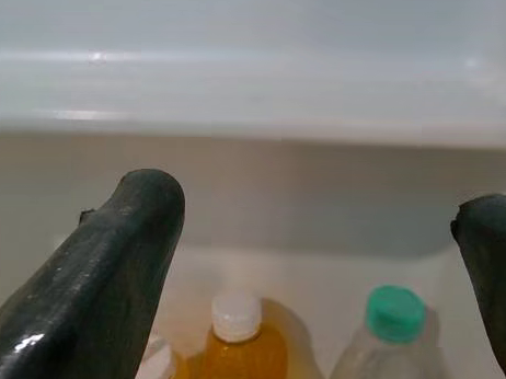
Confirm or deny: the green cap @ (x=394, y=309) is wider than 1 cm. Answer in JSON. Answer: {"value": true}
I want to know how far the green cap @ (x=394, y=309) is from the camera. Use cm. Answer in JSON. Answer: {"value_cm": 21.2}
